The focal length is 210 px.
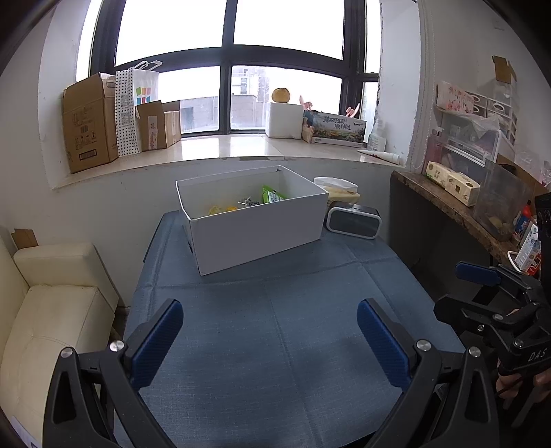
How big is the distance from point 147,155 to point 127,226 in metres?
0.278

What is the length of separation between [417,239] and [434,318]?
3.062 ft

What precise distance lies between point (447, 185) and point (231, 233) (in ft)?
2.672

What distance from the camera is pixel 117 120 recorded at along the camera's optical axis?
60.2 cm

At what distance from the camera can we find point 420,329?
0.283m

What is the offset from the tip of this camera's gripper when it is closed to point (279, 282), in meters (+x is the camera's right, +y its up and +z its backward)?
(0.014, -0.045, -0.249)

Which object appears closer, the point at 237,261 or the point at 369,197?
the point at 237,261

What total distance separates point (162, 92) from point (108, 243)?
826 mm

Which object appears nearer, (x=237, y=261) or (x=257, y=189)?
(x=237, y=261)

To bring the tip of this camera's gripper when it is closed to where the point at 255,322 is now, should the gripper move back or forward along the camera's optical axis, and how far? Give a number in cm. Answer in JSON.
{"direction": "forward", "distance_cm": 17.7}

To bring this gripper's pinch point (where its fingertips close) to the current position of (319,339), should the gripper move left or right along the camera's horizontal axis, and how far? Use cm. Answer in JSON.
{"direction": "right", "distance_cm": 7.1}

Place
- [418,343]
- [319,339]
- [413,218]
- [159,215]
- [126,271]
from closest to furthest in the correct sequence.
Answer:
[418,343] < [319,339] < [159,215] < [126,271] < [413,218]

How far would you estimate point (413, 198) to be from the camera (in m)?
0.849

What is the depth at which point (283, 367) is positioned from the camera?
0.812 ft

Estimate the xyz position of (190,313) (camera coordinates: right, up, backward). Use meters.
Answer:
(-0.130, -0.121, -0.308)

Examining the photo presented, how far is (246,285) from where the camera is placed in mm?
369

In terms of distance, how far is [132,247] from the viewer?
682 millimetres

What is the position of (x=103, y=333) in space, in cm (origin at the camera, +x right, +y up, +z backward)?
(-67.5, -38.2, -58.3)

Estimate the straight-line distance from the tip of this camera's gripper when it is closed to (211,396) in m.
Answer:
0.195

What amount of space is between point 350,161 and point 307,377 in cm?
68.7

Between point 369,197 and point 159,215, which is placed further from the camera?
point 369,197

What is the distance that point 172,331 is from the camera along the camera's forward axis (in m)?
0.094

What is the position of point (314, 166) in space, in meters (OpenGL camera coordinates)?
(0.145, 0.241, -0.673)

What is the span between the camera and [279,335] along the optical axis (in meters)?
0.291

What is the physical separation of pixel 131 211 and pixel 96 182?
0.175m

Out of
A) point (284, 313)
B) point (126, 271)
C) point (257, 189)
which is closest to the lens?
point (284, 313)

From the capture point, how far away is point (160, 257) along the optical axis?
1.337 ft
